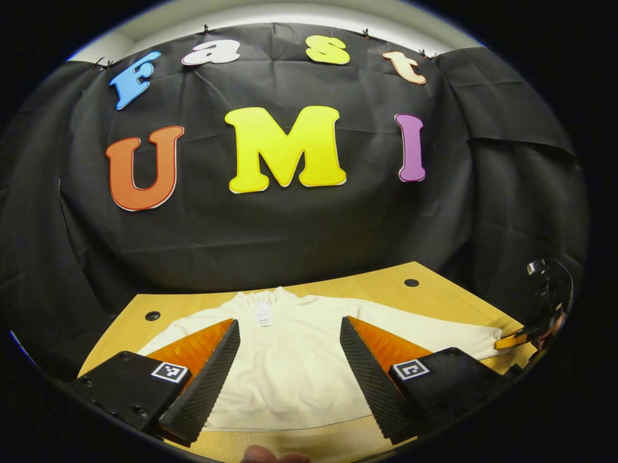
| depth of the wooden table @ x=436, y=296 | 0.507 m |
| the cream sweater @ x=294, y=360 depth | 0.300 m |
| the white tag @ x=264, y=314 camera range | 0.467 m |
| the spot at pixel x=255, y=285 camera distance | 0.628 m |
| the spot at pixel x=228, y=383 camera range | 0.239 m |
| the spot at pixel x=190, y=175 camera distance | 0.507 m |
| viewer distance to the spot at pixel x=290, y=308 | 0.496 m |
